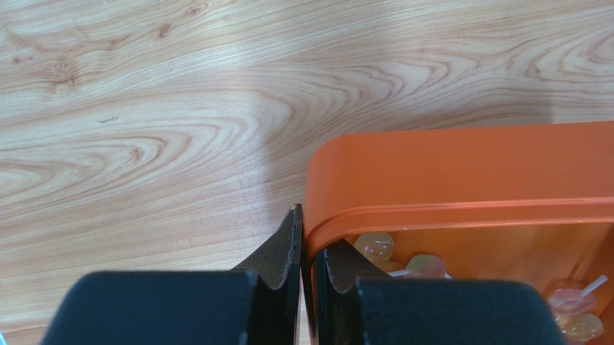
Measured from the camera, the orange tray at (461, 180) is 102 mm away.
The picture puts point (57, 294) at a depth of 222 mm.
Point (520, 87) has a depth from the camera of 195 mm.
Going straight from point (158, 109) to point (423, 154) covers 163 mm.
